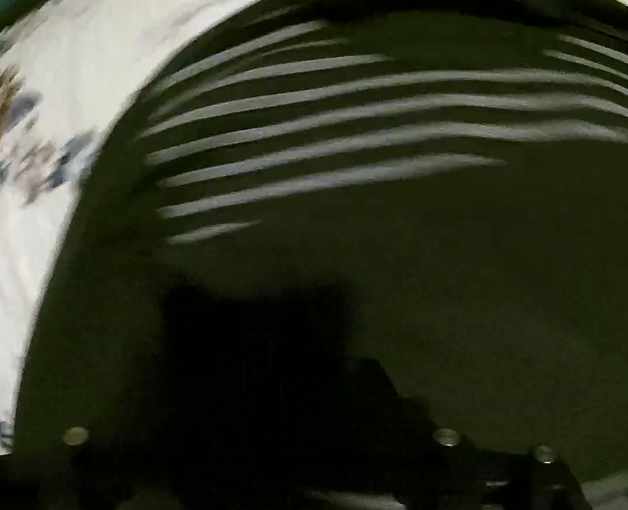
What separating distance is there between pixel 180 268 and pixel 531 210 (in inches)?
6.86

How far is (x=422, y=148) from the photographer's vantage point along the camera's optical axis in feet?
0.522

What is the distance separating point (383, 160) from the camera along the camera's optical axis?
0.162 metres

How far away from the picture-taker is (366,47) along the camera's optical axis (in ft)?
0.565

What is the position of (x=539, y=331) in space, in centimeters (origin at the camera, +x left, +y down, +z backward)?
(-10.3, 3.2, -13.6)

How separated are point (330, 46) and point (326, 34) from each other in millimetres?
11

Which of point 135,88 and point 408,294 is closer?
point 408,294

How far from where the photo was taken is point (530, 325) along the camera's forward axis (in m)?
0.137

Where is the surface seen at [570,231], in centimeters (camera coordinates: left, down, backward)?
(-12.3, -1.2, -13.9)

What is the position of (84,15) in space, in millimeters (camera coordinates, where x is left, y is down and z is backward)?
(224, -254, -252)

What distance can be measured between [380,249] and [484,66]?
0.117m

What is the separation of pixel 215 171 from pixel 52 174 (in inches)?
6.28

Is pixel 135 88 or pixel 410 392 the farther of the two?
pixel 135 88

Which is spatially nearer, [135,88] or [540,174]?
[540,174]

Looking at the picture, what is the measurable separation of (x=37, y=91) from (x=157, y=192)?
0.759 ft

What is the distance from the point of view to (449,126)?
0.517 feet

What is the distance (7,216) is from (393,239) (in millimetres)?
313

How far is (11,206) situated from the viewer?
0.759 feet

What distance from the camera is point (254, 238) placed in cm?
16.9

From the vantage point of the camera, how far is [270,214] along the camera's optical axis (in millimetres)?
170

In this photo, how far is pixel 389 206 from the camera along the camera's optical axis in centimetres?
15.9
